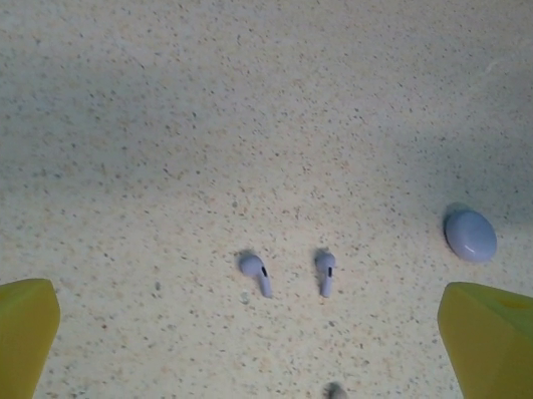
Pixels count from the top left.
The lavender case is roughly 1.9 in across.
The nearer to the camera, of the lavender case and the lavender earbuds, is the lavender earbuds.
